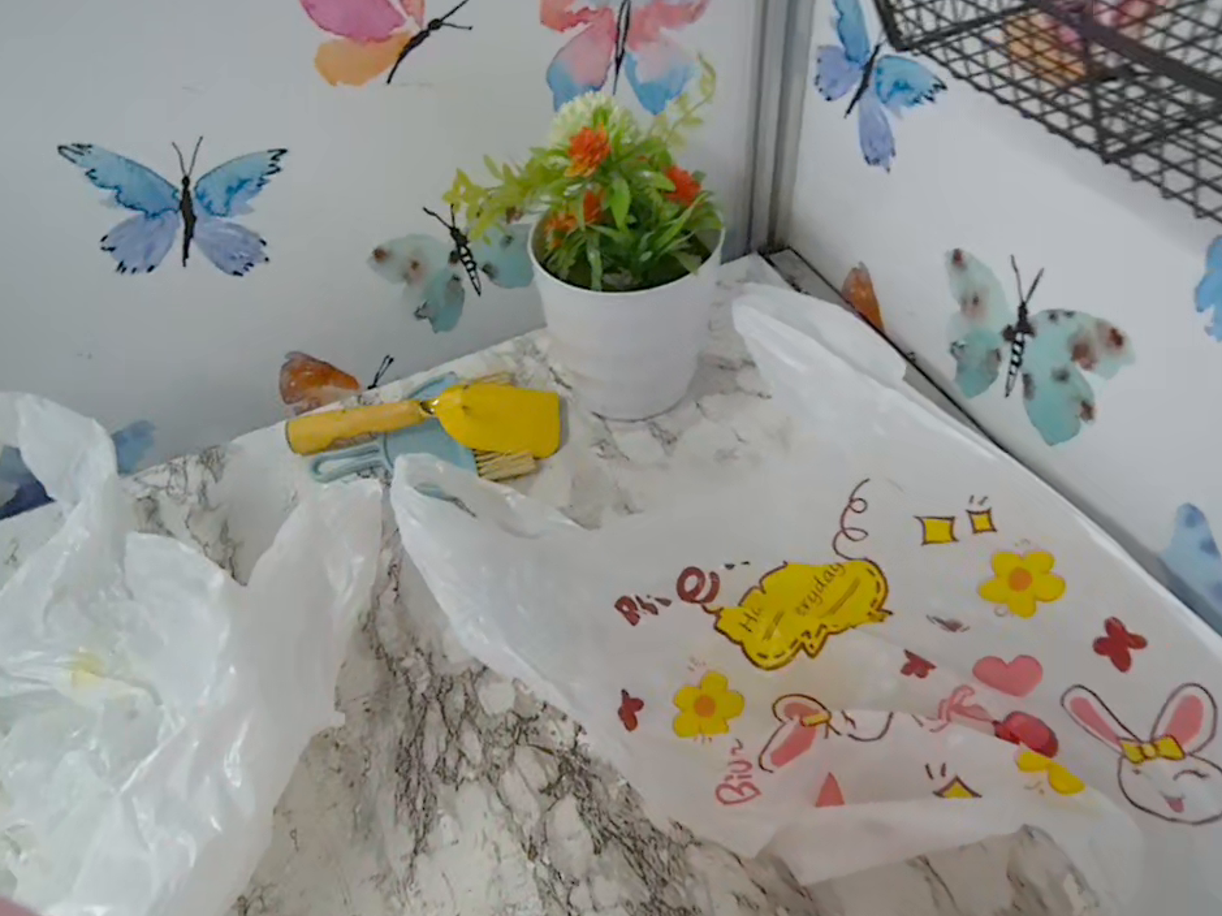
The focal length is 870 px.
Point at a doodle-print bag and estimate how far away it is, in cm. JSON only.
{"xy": [914, 685], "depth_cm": 39.7}
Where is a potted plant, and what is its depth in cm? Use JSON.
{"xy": [626, 306], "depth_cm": 54.3}
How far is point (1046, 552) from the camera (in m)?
0.457
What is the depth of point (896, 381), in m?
0.552
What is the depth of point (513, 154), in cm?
67.5
